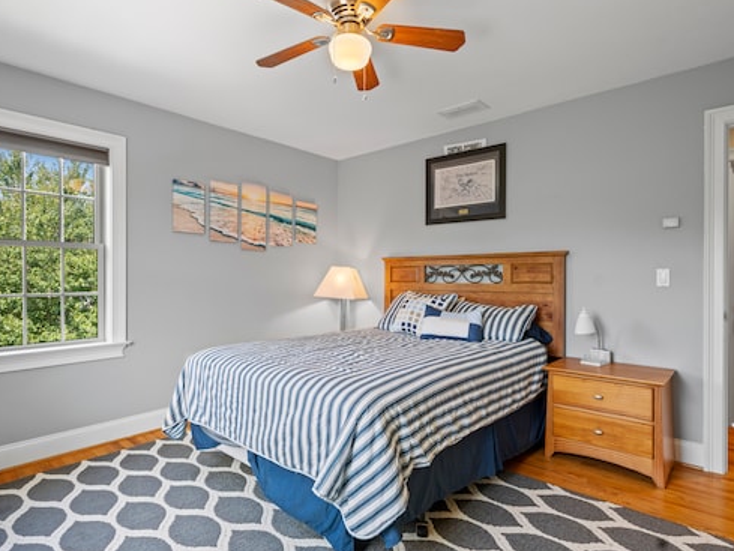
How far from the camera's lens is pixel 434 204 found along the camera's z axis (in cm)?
416

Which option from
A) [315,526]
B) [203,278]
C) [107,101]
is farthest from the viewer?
[203,278]

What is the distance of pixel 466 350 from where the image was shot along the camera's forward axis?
9.31 feet

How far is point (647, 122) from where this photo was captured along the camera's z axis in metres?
3.02

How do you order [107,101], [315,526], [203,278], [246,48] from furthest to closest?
[203,278] → [107,101] → [246,48] → [315,526]

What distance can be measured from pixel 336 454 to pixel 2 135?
110 inches

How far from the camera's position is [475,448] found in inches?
94.6

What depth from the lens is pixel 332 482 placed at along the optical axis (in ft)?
5.83

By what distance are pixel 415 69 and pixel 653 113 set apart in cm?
160

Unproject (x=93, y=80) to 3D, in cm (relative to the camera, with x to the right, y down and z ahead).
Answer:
(-180, -129, 296)

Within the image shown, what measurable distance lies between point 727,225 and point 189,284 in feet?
12.3

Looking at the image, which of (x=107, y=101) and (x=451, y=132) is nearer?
(x=107, y=101)

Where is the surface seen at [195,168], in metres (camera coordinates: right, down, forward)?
(-1.41, -0.87, 3.69)

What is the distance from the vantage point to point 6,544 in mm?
1938

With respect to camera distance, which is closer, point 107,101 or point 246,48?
point 246,48

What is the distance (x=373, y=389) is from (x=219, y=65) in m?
2.17

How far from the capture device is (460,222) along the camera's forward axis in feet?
13.2

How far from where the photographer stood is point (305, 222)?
4.62 m

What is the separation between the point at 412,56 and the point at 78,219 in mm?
2512

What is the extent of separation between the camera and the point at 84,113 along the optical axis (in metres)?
3.06

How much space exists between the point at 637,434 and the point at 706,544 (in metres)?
0.66

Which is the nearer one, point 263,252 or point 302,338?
point 302,338

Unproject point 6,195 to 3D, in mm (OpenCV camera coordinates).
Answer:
(-2302, -507, 2855)
